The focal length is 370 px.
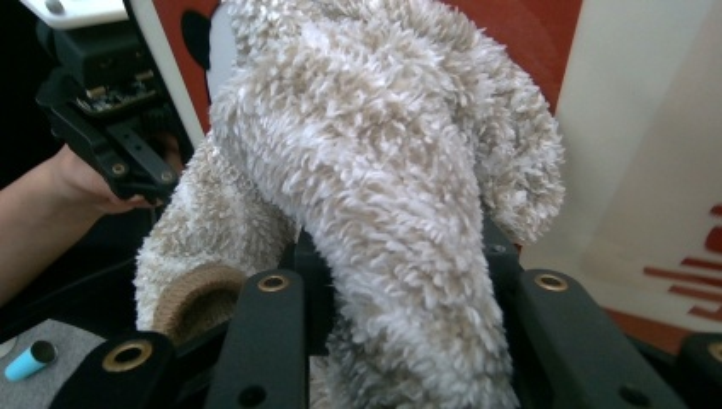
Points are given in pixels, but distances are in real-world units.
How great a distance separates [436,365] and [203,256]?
7.4 centimetres

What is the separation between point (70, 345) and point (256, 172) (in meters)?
1.46

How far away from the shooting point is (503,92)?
93 mm

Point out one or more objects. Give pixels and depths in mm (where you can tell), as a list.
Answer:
- sign (630, 171)
- cloth (382, 154): 76 mm
- small blue cylinder (26, 362): 1076 mm

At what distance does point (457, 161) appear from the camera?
0.262 feet

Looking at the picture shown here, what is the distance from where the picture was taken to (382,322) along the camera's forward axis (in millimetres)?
68

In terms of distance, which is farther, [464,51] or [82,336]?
[82,336]

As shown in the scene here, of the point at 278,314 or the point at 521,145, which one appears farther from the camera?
the point at 521,145

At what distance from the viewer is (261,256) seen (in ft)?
0.37

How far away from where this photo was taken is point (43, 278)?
0.34 meters

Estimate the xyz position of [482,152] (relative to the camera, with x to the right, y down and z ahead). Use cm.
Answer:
(3.2, -1.3, 9.6)

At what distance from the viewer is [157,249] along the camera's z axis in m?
0.11

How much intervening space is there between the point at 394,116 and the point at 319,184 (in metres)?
0.02

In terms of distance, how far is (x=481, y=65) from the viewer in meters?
0.09

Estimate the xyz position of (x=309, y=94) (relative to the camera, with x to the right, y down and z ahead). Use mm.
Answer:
(-11, -24, 80)

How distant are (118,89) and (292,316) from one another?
0.20 meters

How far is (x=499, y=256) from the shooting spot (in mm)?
80

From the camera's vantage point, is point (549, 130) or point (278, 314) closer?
point (278, 314)
